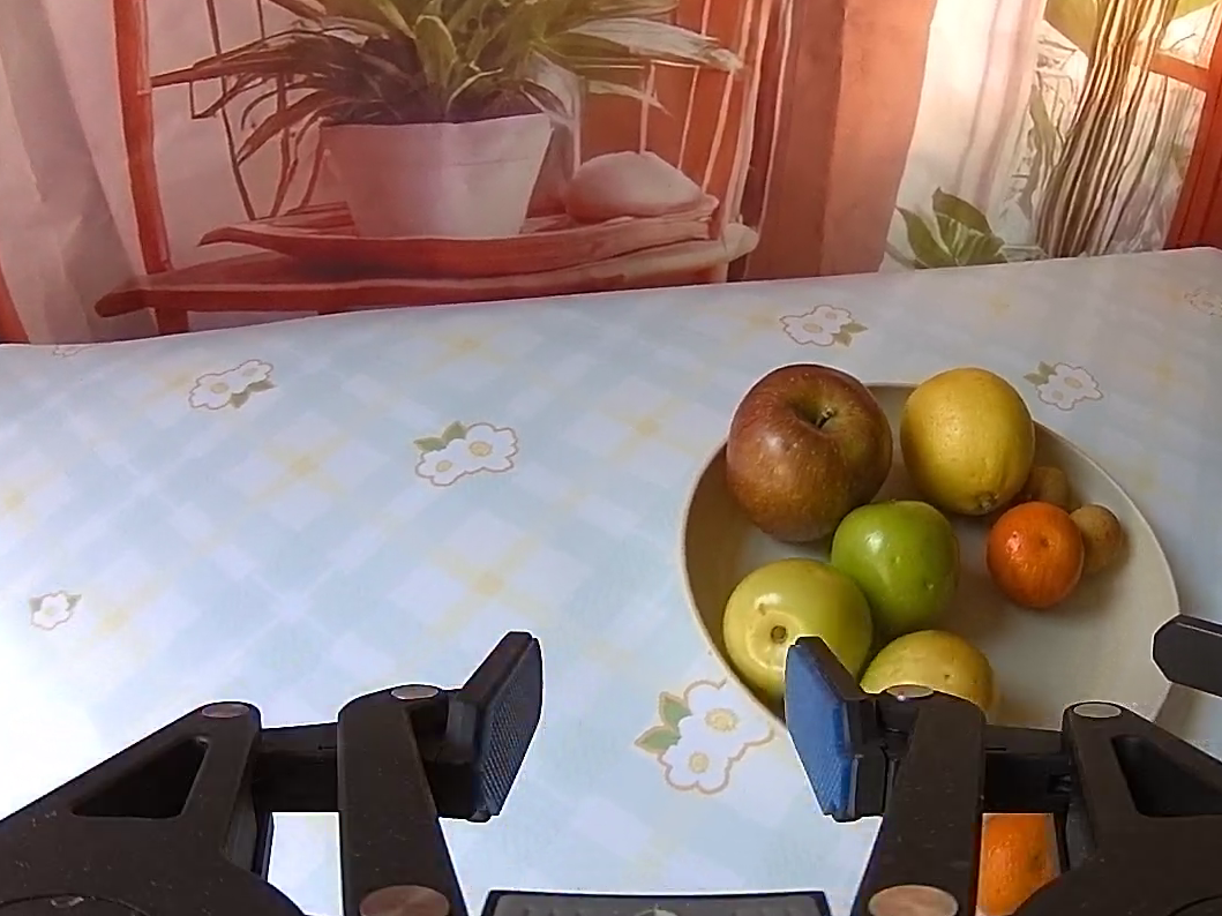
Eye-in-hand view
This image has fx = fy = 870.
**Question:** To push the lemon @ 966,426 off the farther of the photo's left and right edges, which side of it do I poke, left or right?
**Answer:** Right.

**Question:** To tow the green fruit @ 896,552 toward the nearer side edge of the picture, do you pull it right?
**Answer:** Yes.

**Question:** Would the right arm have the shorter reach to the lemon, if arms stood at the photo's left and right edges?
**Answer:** Yes.

